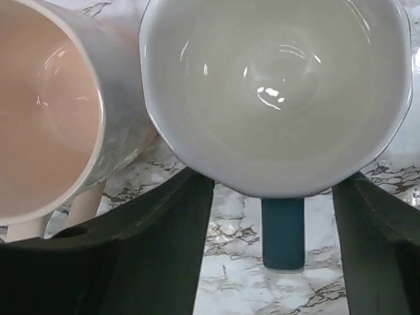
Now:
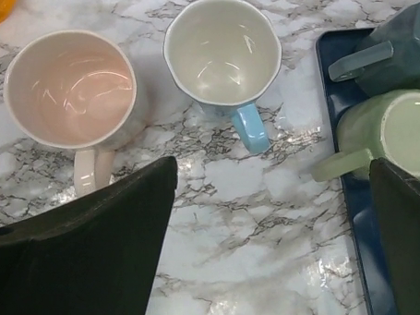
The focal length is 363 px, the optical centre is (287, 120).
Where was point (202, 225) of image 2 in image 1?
[233, 284]
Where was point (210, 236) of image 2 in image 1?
[243, 299]
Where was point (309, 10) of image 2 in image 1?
out of view
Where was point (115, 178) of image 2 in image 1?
[114, 204]
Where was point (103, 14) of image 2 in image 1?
out of view
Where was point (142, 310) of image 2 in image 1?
on the gripper
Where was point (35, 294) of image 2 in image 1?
on the gripper
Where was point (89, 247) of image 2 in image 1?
on the gripper
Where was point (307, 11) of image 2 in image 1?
out of view
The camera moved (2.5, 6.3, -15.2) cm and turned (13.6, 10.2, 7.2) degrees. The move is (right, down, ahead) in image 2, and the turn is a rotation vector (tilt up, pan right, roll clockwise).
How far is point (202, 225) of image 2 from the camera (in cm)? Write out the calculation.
Same point in image 1: (233, 284)
Lens distortion: small
With the camera's turn undone = (233, 284) rotated by (-13.6, -10.2, -7.2) degrees = (182, 425)
Disparity in y = 425 - 225 = 200 px
Pixels from centre = 425 - 120 = 305 px
Depth = (focal length * move down - pixels from centre * move ahead) / disparity = (363 * 6.3 - 305 * (-15.2)) / 200 = (2286.9 - (-4636)) / 200 = 6922.9 / 200 = 34.6 cm
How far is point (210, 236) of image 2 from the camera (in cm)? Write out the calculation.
Same point in image 1: (243, 299)
Lens distortion: small
With the camera's turn undone = (243, 299) rotated by (-13.6, -10.2, -7.2) degrees = (196, 443)
Disparity in y = 443 - 236 = 207 px
Pixels from centre = 443 - 120 = 323 px
Depth = (focal length * move down - pixels from centre * move ahead) / disparity = (363 * 6.3 - 323 * (-15.2)) / 207 = (2286.9 - (-4909.6)) / 207 = 7196.5 / 207 = 34.8 cm
